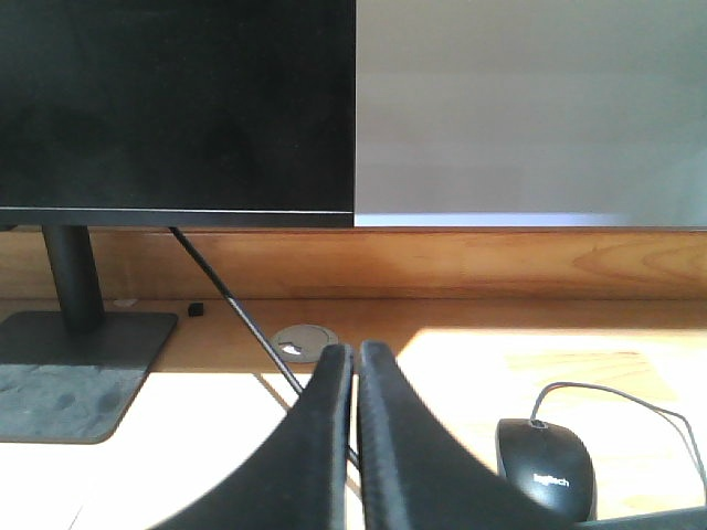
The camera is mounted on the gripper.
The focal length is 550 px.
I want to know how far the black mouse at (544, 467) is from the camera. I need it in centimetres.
Looks like 34.1 centimetres.

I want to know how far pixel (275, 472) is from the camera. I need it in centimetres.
Looks like 7.0 centimetres.

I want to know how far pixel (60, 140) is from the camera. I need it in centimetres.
Looks like 37.1 centimetres.

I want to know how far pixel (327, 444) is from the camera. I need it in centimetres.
Looks like 7.8 centimetres.

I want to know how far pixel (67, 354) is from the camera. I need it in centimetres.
Looks like 49.6 centimetres.

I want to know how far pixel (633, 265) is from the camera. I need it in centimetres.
Looks like 58.8 centimetres.

